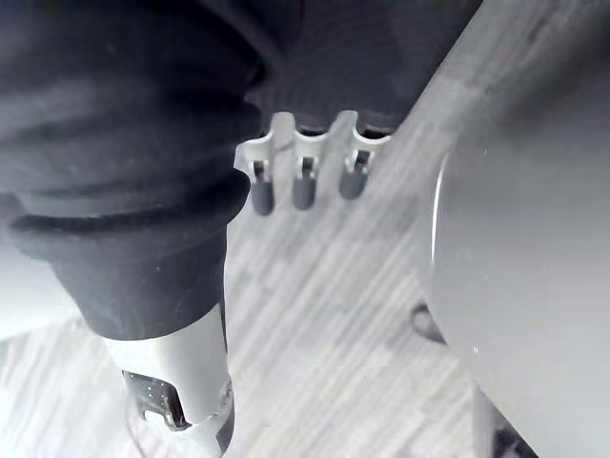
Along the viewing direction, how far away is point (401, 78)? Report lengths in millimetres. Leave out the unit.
97
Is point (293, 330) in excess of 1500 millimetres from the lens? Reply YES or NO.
NO
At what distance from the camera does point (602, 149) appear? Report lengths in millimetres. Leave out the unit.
97
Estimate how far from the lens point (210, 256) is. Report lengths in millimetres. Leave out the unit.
64
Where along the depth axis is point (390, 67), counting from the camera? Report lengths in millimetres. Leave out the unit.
92
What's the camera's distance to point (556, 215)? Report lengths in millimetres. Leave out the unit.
108
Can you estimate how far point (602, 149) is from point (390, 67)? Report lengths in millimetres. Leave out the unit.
79
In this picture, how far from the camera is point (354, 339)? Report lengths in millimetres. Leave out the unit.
586
